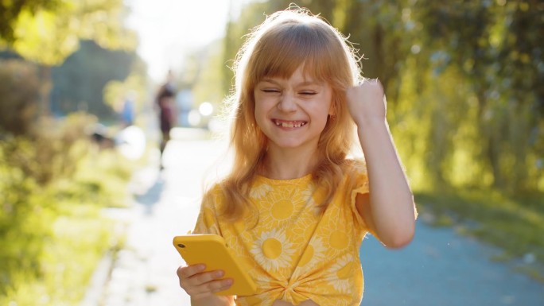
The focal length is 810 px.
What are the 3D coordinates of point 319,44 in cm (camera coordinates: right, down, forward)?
(15, -34, 249)

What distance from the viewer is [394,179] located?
86.0 inches

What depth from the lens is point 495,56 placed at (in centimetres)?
643

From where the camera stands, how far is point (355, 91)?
2262 mm

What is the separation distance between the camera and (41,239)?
773 centimetres

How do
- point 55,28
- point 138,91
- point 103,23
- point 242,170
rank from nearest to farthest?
point 242,170 < point 55,28 < point 103,23 < point 138,91

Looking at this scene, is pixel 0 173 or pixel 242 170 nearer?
pixel 242 170

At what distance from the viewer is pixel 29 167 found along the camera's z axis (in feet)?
35.0

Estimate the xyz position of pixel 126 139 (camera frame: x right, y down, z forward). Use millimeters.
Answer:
(-4151, -385, 22984)

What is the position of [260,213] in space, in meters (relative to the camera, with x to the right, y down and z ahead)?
(-0.04, 0.19, 2.49)

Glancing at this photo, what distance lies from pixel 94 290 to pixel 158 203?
5.20m

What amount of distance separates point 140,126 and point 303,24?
35.2m

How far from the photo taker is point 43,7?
26.7ft

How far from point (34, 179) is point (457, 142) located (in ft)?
20.4

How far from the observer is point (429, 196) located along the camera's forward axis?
38.3ft

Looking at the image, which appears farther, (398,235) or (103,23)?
(103,23)

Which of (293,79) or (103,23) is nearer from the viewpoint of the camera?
(293,79)

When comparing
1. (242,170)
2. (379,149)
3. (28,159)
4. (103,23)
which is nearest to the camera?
(379,149)

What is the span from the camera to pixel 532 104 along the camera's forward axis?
21.3 feet

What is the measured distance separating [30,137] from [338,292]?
384 inches

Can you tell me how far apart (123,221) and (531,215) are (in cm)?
498

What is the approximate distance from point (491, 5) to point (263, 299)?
4.67 m

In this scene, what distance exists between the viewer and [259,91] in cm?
255
